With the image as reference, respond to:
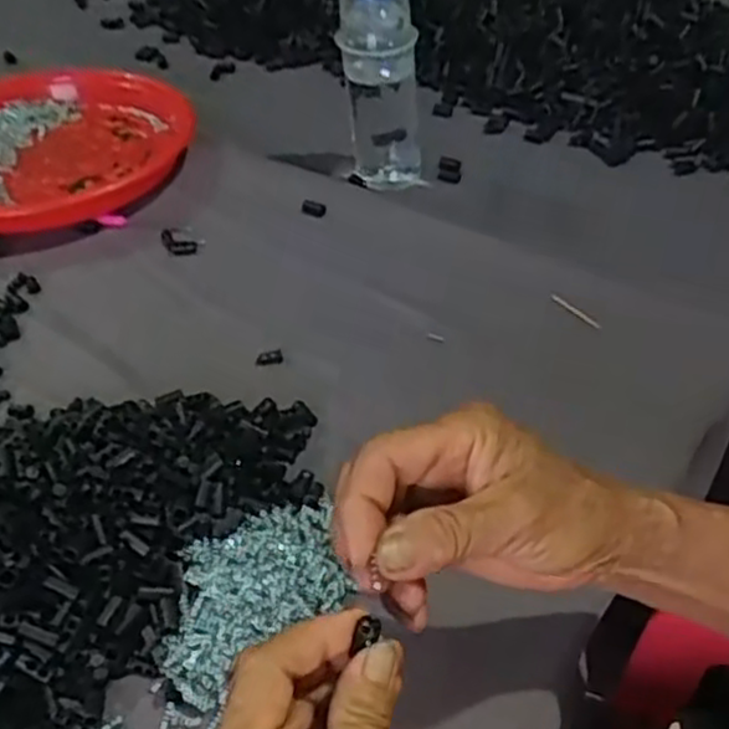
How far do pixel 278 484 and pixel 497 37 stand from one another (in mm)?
601

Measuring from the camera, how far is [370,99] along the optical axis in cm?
77.0

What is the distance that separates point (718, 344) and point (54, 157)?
0.580 m

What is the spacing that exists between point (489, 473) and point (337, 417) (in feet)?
0.831

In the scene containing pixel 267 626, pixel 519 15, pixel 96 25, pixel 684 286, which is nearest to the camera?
pixel 267 626

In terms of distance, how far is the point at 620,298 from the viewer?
2.016 ft

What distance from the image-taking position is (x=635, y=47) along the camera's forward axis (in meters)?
0.810

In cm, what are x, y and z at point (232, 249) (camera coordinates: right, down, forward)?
(-10.3, -9.0, 70.7)

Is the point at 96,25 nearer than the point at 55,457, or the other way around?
the point at 55,457

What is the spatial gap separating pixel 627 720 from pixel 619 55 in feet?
1.982

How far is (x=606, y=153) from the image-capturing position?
78.8 centimetres

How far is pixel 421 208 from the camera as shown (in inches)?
28.27

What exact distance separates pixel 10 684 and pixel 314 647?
21.2 cm

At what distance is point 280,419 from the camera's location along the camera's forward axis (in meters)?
0.530

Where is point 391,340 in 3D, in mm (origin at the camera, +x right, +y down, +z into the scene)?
(20, -15, 596)

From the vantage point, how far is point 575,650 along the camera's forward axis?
1.513 ft

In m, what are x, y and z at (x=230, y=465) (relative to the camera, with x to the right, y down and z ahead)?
(-0.075, 0.058, 0.484)

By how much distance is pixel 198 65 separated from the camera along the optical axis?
994 millimetres

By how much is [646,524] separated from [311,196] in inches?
18.97

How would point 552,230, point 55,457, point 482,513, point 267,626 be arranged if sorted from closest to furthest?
point 482,513, point 267,626, point 55,457, point 552,230

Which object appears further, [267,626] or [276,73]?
[276,73]

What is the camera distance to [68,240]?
71.2 cm

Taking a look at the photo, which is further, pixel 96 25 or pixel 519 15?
pixel 96 25
